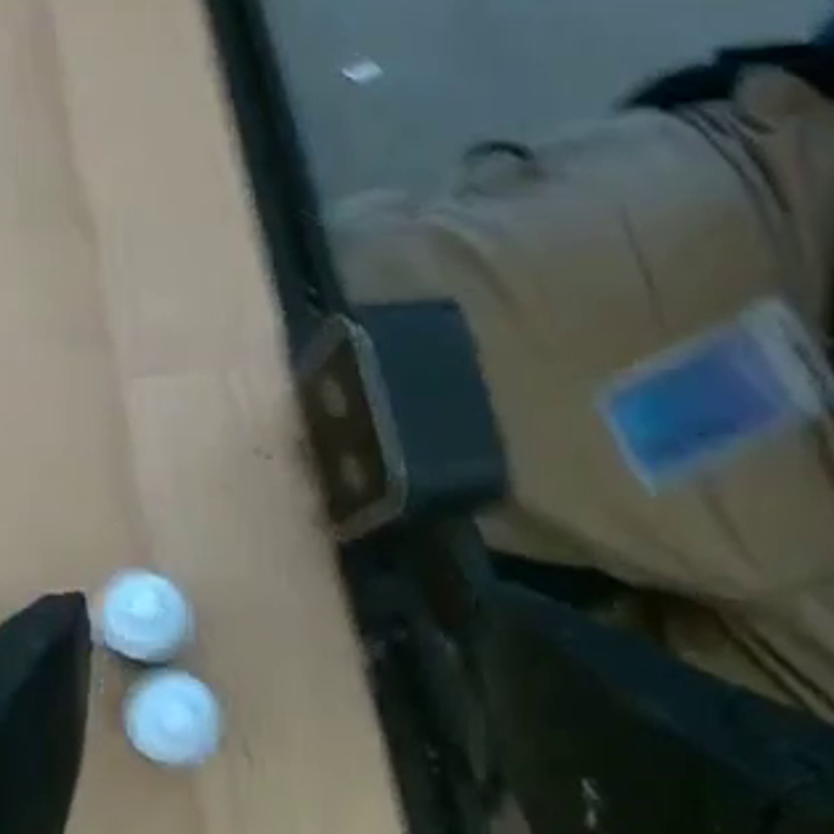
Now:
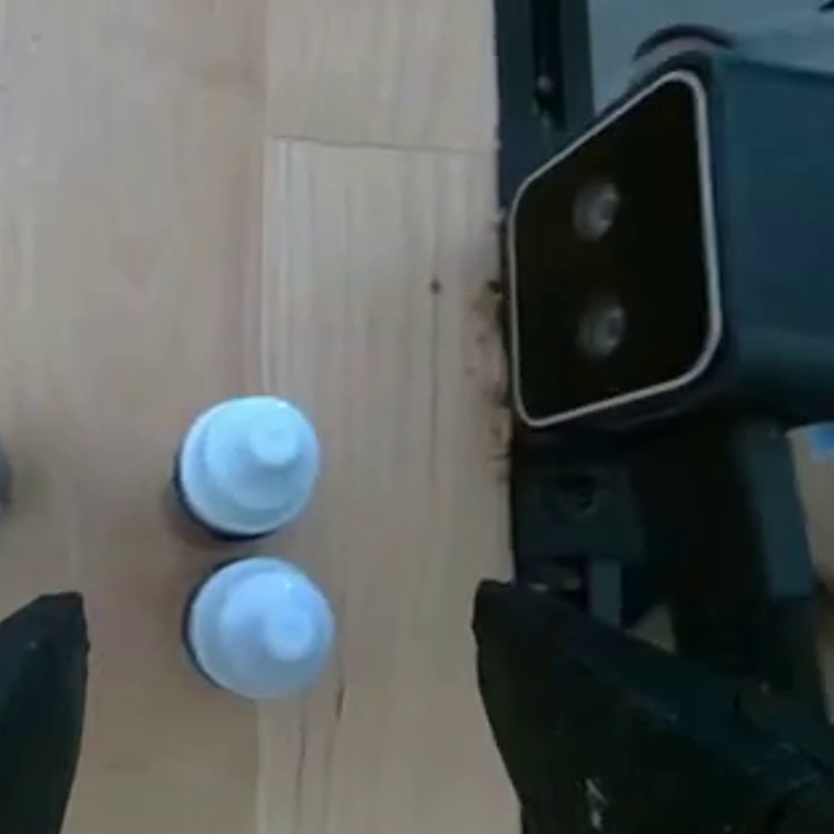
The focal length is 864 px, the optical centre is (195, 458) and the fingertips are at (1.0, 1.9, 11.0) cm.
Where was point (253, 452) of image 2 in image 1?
[134, 614]
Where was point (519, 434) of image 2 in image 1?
[334, 541]
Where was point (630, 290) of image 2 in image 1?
[358, 448]
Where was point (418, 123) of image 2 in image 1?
[224, 342]
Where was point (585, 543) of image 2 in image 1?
[397, 606]
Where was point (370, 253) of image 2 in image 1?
[208, 441]
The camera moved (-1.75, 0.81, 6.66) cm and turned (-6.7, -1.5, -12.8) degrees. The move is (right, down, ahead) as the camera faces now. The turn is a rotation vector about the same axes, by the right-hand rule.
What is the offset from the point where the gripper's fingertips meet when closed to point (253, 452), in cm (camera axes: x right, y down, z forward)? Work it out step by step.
In image 1: (134, 614)
Lens distortion: small
Without the rotation = (134, 614) rotated by (6.7, 1.5, 12.8) degrees = (136, 497)
Disparity in x = 136 − 253 = -117 px
Pixels from centre = 136 − 195 = -59 px
Depth = (focal length × move right − pixels from centre × move ahead) ÷ disparity = (864 × (-1.75) − (-59) × 6.66) ÷ (-117) = (-1512 − (-392.94)) ÷ (-117) = -1119.06 ÷ (-117) = 9.6 cm
Right of the camera = (x − centre x) × depth ÷ focal length = (253 − 195) × 9.6 ÷ 864 = 0.6 cm
Down from the camera = (y − centre y) × depth ÷ focal length = (452 − 458) × 9.6 ÷ 864 = -0.1 cm
From the fingertips = (right, down, depth) − fingertips = (0.6, -0.1, 9.6) − (1.0, 1.9, 11.0) = (-0.4, -2.0, -1.4) cm
Between the fingers? no
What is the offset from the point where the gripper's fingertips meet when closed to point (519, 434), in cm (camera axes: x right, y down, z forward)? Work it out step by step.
In image 1: (334, 541)
Lens distortion: small
Without the rotation = (334, 541) rotated by (6.7, 1.5, 12.8) degrees = (346, 472)
Disparity in x = 346 − 519 = -173 px
Pixels from centre = 346 − 195 = 151 px
Depth = (focal length × move right − pixels from centre × move ahead) ÷ disparity = (864 × (-1.75) − 151 × 6.66) ÷ (-173) = (-1512 − 1005.66) ÷ (-173) = -2517.66 ÷ (-173) = 14.6 cm
Right of the camera = (x − centre x) × depth ÷ focal length = (519 − 195) × 14.6 ÷ 864 = 5.5 cm
Down from the camera = (y − centre y) × depth ÷ focal length = (434 − 458) × 14.6 ÷ 864 = -0.4 cm
From the fingertips = (right, down, depth) − fingertips = (5.5, -0.4, 14.6) − (1.0, 1.9, 11.0) = (4.5, -2.3, 3.6) cm
Between the fingers? no
